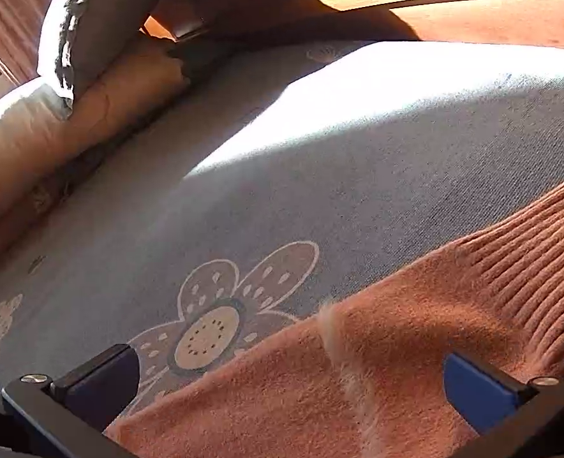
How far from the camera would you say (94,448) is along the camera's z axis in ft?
0.221

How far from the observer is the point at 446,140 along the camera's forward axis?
26.9 centimetres

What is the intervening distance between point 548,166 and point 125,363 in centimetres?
20.1

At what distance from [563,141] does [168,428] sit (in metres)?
0.245

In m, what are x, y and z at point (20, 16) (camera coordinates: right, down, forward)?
(-1.193, -0.969, 1.776)

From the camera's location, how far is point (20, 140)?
0.698 metres

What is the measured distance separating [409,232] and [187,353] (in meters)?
0.141

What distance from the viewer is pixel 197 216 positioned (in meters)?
0.389

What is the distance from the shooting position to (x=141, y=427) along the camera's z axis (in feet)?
0.739

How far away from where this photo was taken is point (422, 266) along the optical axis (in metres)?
0.194

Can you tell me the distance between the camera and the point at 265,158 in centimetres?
39.8

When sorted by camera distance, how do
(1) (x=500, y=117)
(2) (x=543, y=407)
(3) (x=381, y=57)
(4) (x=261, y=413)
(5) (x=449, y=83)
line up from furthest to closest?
(3) (x=381, y=57) → (5) (x=449, y=83) → (1) (x=500, y=117) → (4) (x=261, y=413) → (2) (x=543, y=407)

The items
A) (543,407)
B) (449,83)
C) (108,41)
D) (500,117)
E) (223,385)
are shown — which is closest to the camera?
(543,407)

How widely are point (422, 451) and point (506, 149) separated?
0.165 meters

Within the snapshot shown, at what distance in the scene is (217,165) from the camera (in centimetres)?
44.7

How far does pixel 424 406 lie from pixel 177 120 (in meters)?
0.603

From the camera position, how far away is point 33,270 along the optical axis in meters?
0.565

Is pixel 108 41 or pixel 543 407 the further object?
pixel 108 41

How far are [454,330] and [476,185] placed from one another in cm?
9.3

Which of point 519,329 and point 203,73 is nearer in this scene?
point 519,329

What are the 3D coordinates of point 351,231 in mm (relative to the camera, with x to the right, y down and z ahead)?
(38, 1, 259)

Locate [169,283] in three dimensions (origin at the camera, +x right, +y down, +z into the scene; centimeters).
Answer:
(-8.2, 3.9, 33.9)

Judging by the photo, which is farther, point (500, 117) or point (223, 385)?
point (500, 117)
